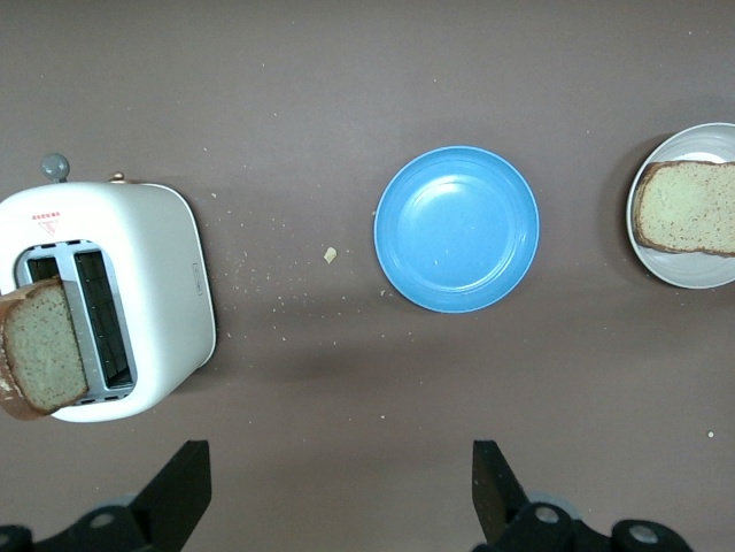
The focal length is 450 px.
<question>Would you say the surface at (77, 199) or the surface at (354, 450) is farther from the camera?</question>
<answer>The surface at (354, 450)</answer>
<question>How far does the camera sit from the surface at (393, 489)?</question>
<answer>0.610 metres</answer>
<question>Which of these two is further from the camera: the surface at (12, 309), the surface at (438, 369)?</question>
<answer>The surface at (438, 369)</answer>
<question>The surface at (140, 63) — depth?</question>
<answer>0.512 metres</answer>
<question>From the camera's point of view, is the surface at (538, 407) more than 0.3 metres away? (Y/N)</question>
<answer>Y</answer>
